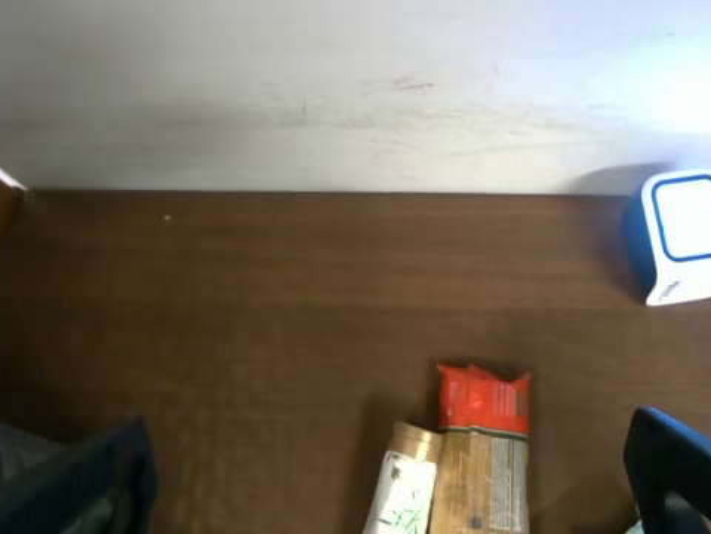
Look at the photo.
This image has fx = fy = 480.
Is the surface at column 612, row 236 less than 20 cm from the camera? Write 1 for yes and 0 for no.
0
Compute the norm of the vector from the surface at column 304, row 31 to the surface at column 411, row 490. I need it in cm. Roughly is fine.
40
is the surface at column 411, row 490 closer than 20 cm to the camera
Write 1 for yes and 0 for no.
0
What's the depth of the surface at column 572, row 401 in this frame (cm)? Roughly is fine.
47
